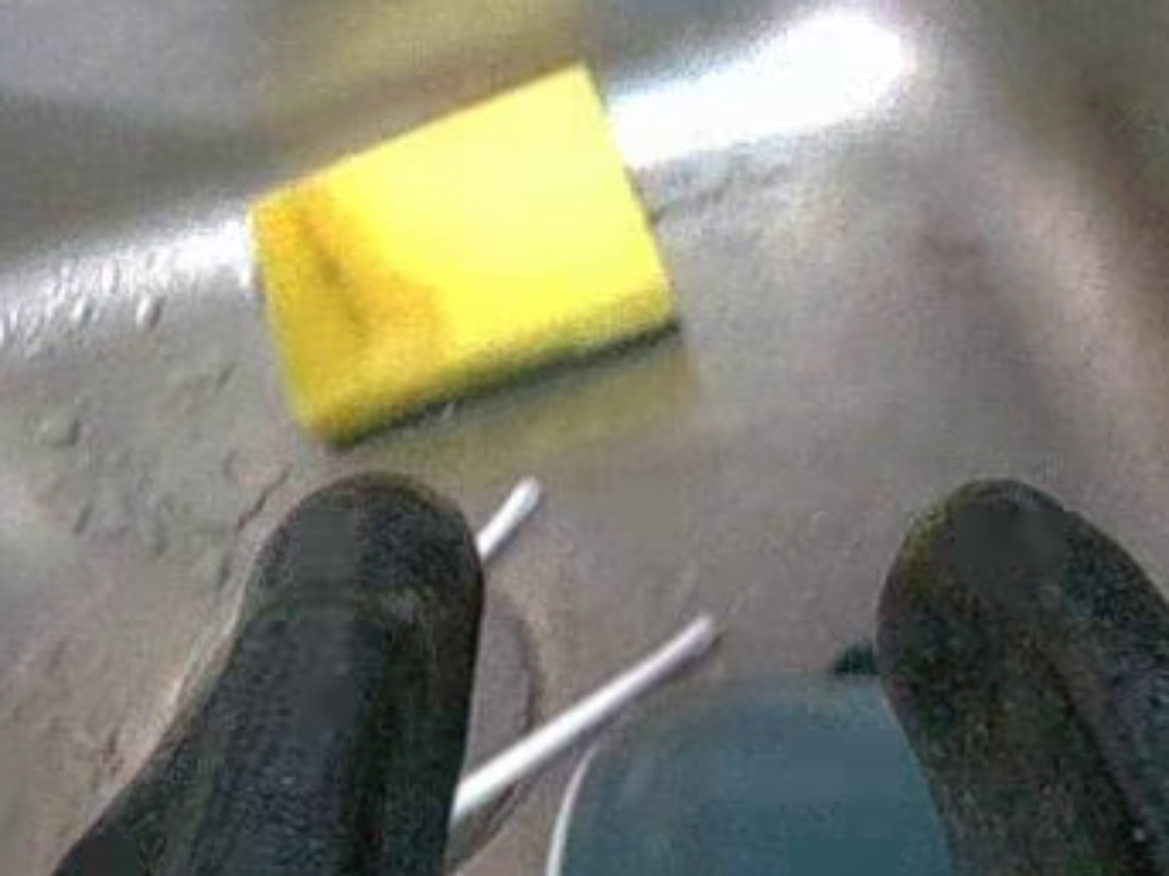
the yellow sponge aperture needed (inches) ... 3.6
